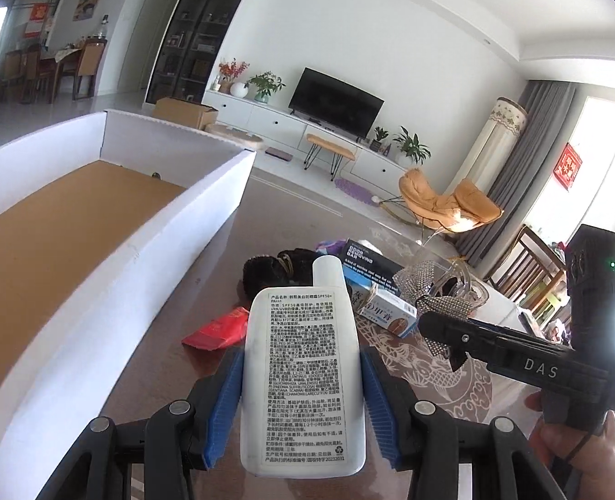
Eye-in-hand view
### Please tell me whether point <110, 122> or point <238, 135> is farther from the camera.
Point <238, 135>.

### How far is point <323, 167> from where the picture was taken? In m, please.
2.84 m.

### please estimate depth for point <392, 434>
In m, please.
0.06 m.

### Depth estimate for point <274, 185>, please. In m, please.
0.61 m.

